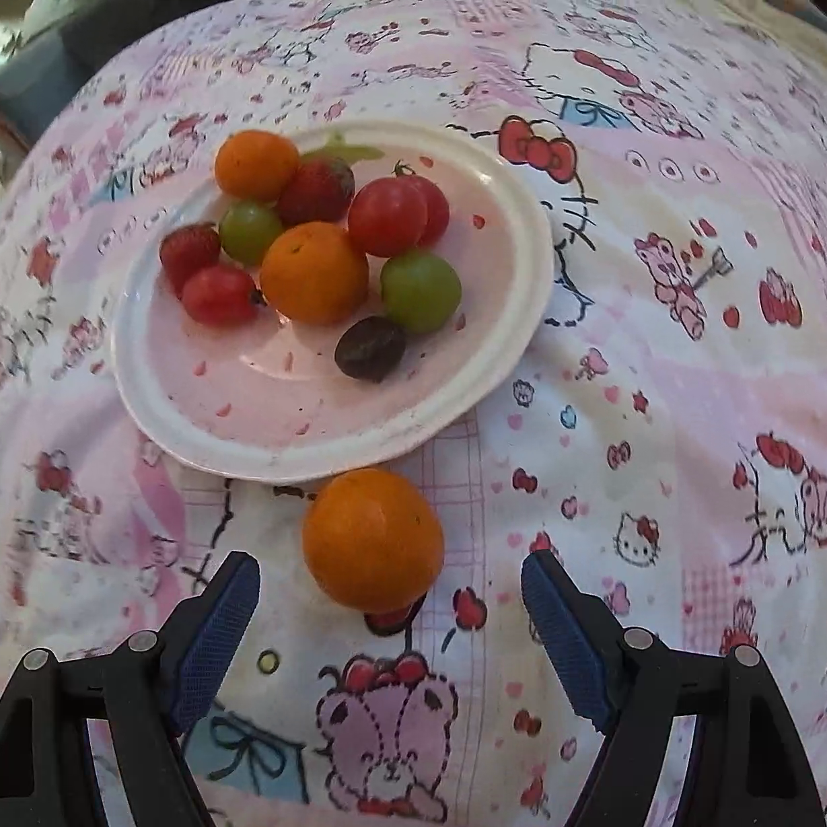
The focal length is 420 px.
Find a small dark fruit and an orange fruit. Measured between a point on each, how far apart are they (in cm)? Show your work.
Small dark fruit: at (371, 347), depth ~ 14.6 cm
Orange fruit: at (371, 533), depth ~ 10.9 cm
Gap in the image plane ~ 5.9 cm
Depth gap = 14.6 - 10.9 = 3.7 cm
Distance = sqrt(gap in the image plane**2 + depth gap**2) = sqrt(5.9**2 + 3.7**2) = 7.0 cm
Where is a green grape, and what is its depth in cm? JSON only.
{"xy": [420, 284], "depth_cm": 14.1}
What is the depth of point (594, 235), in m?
0.15
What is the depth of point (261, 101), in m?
0.22
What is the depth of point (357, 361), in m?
0.15
